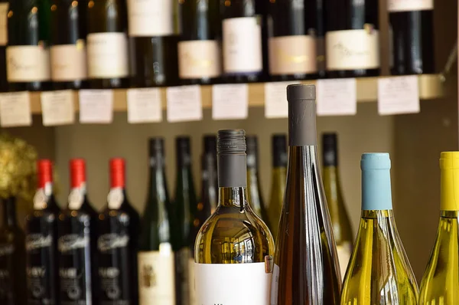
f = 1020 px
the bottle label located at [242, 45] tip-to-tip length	9 cm.
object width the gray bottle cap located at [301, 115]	3 cm.
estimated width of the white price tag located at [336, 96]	7 cm.
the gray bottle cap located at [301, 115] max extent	7 cm.
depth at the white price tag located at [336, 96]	168 cm.
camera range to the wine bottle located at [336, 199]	197 cm.
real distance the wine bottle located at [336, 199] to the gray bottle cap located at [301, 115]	77 cm.
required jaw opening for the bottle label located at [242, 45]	6 cm.
